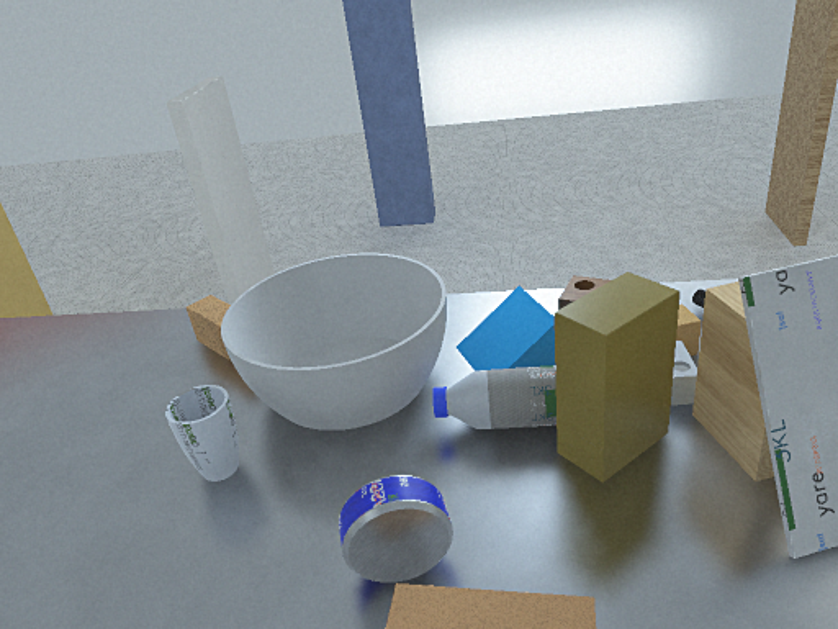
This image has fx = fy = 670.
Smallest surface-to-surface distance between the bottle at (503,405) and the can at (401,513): 11.9 cm
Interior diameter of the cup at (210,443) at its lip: 5.1 cm
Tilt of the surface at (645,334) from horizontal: 90°
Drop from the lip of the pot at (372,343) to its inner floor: 9.8 cm
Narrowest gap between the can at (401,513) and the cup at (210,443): 16.3 cm
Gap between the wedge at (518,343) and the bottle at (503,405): 3.5 cm
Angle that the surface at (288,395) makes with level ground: 78°
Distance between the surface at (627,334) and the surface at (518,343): 21.6 cm
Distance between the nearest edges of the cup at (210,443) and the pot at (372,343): 2.7 cm
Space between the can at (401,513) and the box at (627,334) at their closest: 13.8 cm
